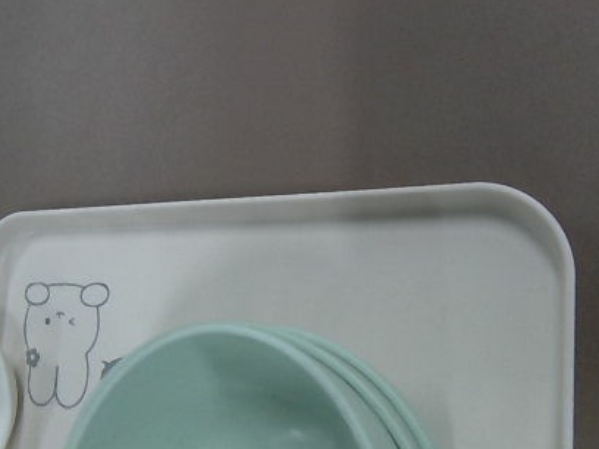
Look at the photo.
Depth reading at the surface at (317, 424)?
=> 24.7 centimeters
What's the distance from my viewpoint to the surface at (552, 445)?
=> 22.2 centimeters
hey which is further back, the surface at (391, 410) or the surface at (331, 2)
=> the surface at (331, 2)
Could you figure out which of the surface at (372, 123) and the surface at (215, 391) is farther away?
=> the surface at (372, 123)
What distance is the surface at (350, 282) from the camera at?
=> 27.2 centimeters
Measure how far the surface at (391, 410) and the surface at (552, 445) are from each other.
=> 5.6 centimeters
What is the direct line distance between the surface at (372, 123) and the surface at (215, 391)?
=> 12.5 centimeters
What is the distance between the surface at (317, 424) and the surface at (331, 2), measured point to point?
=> 18.1 centimeters
